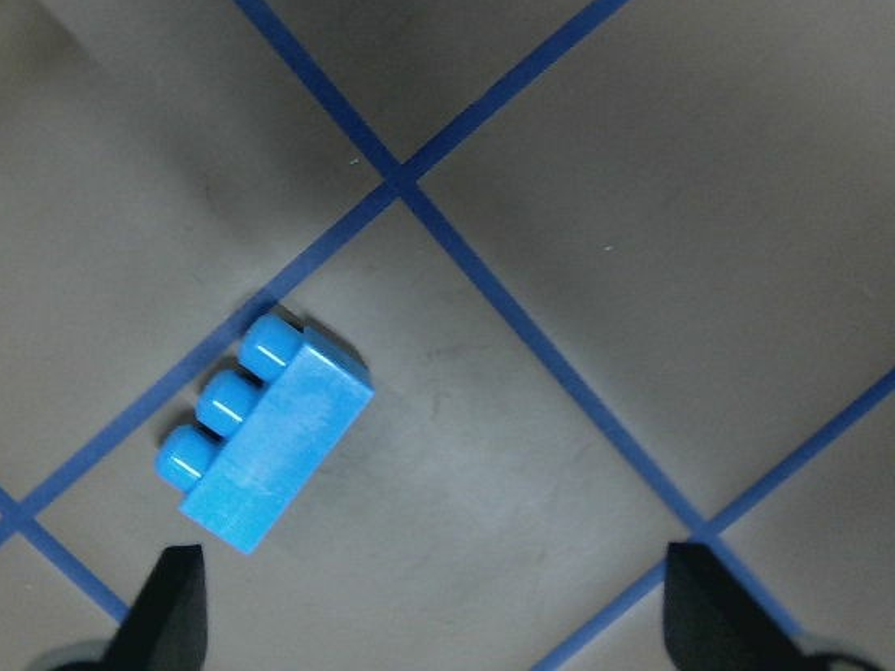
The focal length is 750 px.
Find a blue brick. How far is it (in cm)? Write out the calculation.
Position in the image: (268, 434)
Opposite edges: (205, 388), (314, 470)
Span in the image = √((314 − 205)² + (470 − 388)²) = 136 px
True span ≈ 5.9 cm
Depth = focal length × true span ÷ span in the image = 750 × 5.9 ÷ 136 = 32.5 cm
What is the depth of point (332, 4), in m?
0.325
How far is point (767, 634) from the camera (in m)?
0.112
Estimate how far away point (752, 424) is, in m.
0.376
